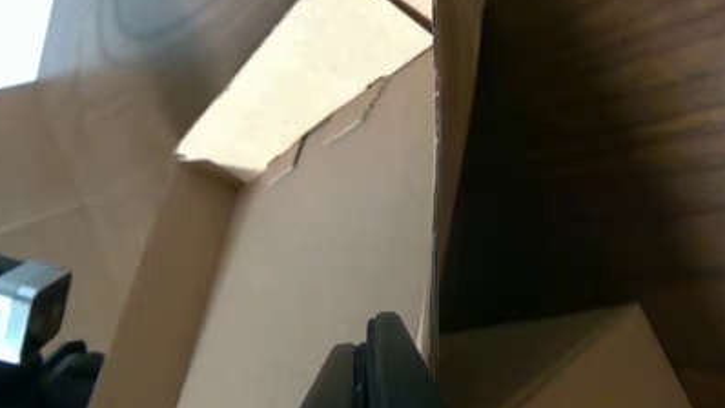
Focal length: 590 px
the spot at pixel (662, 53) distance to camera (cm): 13
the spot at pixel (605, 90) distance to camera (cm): 15
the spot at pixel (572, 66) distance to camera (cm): 15
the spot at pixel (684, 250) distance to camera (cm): 15
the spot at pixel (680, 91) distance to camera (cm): 13
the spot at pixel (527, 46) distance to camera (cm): 16
